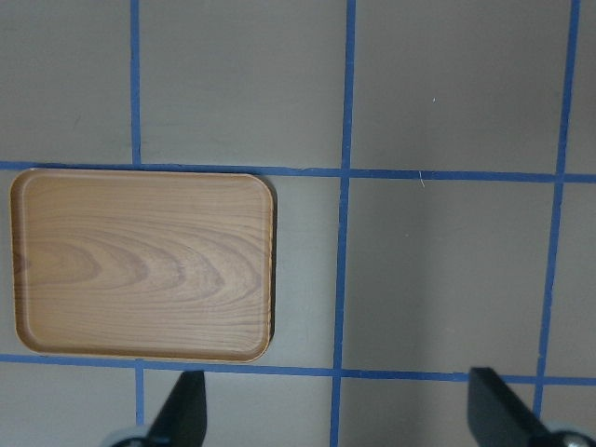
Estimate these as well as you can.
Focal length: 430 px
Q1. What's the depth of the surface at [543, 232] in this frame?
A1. 49.6 centimetres.

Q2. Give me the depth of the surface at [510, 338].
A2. 51.1 centimetres.

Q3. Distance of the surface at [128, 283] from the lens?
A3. 51.8 centimetres.

